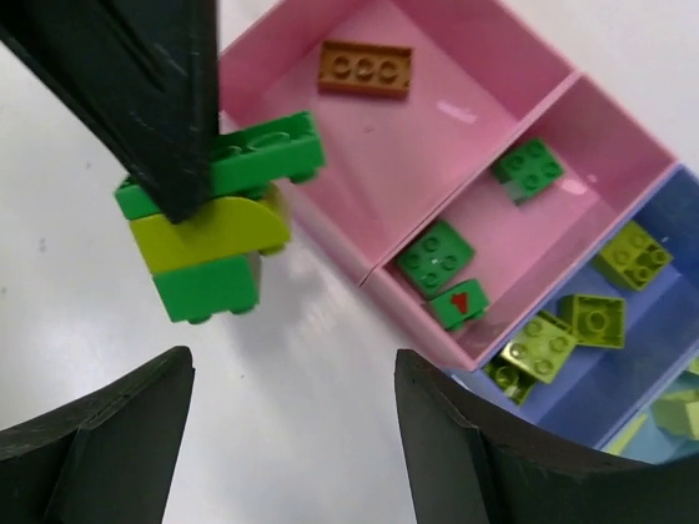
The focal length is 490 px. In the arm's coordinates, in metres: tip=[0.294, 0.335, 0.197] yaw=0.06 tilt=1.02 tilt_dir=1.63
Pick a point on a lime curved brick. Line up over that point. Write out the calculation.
Lime curved brick: at (229, 227)
Going straight down, the gripper lands at: (305, 364)
Error right in the image ≈ -0.020 m
Error up in the image ≈ 0.040 m
Image right, in the arm's axes = (cos(yaw), sin(yaw)) = (cos(0.06), sin(0.06)) = (0.998, 0.060)
Image up, in the arm's axes = (-sin(yaw), cos(yaw)) = (-0.060, 0.998)
Move = error right * image right + error up * image up = -0.020 * (0.998, 0.060) + 0.040 * (-0.060, 0.998) = (-0.022, 0.039) m
Goal = tip + move = (0.294, 0.335) + (-0.022, 0.039) = (0.272, 0.374) m
Distance to move = sqrt((-0.022)^2 + 0.039^2) = 0.045 m
Lined up already (within 0.02 m)? 0.045 >= 0.02, so no
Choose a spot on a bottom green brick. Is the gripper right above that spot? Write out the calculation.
Bottom green brick: at (197, 292)
Going straight down, the gripper lands at: (305, 364)
Error right in the image ≈ -0.032 m
Error up in the image ≈ 0.022 m
Image right, in the arm's axes = (cos(yaw), sin(yaw)) = (cos(0.06), sin(0.06)) = (0.998, 0.060)
Image up, in the arm's axes = (-sin(yaw), cos(yaw)) = (-0.060, 0.998)
Move = error right * image right + error up * image up = -0.032 * (0.998, 0.060) + 0.022 * (-0.060, 0.998) = (-0.033, 0.020) m
Goal = tip + move = (0.294, 0.335) + (-0.033, 0.020) = (0.261, 0.355) m
Distance to move = sqrt((-0.033)^2 + 0.020^2) = 0.039 m
Lined up (within 0.02 m)? 0.039 >= 0.02, so no
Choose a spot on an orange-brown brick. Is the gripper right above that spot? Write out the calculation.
Orange-brown brick: at (356, 67)
Going straight down, the gripper lands at: (305, 364)
Error right in the image ≈ 0.035 m
Error up in the image ≈ 0.199 m
Image right, in the arm's axes = (cos(yaw), sin(yaw)) = (cos(0.06), sin(0.06)) = (0.998, 0.060)
Image up, in the arm's axes = (-sin(yaw), cos(yaw)) = (-0.060, 0.998)
Move = error right * image right + error up * image up = 0.035 * (0.998, 0.060) + 0.199 * (-0.060, 0.998) = (0.023, 0.201) m
Goal = tip + move = (0.294, 0.335) + (0.023, 0.201) = (0.317, 0.536) m
Distance to move = sqrt(0.023^2 + 0.201^2) = 0.202 m
Lined up (within 0.02 m)? 0.202 >= 0.02, so no
